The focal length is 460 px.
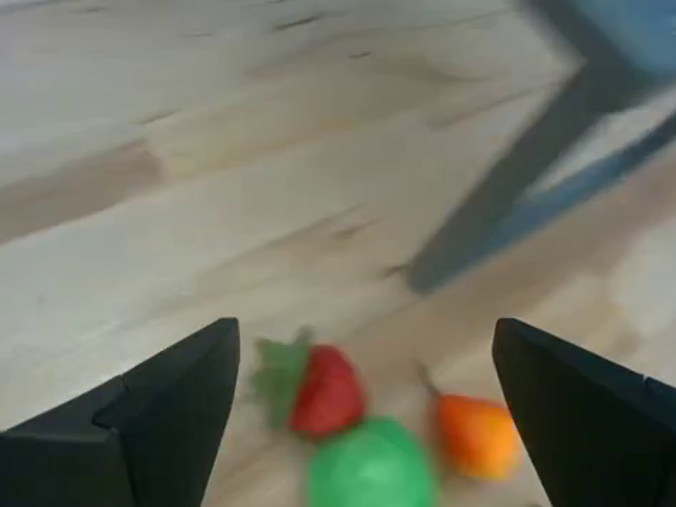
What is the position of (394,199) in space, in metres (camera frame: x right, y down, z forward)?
(0.028, -0.027, 0.235)

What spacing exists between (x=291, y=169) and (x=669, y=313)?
0.217 metres

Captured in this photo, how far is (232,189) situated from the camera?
0.214 meters

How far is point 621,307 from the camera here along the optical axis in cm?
24.2

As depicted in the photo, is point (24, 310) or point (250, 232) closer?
point (24, 310)

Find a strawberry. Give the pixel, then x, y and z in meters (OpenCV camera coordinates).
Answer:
(330, 392), at (-0.003, 0.048, 0.160)

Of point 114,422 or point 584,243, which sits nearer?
point 114,422

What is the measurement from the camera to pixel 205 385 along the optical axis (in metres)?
0.081

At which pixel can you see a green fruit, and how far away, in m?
(371, 467), 0.156 m

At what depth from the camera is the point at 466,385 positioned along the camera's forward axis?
0.201m

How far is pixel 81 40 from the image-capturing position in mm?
230

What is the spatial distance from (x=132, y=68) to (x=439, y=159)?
0.545 ft

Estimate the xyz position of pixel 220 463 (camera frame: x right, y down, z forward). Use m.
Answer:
(-0.042, 0.076, 0.164)

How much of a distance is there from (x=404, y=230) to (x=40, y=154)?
16.8 centimetres

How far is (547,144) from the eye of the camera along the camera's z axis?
126 mm

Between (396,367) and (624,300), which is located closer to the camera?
(396,367)

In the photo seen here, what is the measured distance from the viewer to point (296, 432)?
17.5 cm

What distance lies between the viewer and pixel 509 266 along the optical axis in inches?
9.27

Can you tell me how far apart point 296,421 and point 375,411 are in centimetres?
4.1
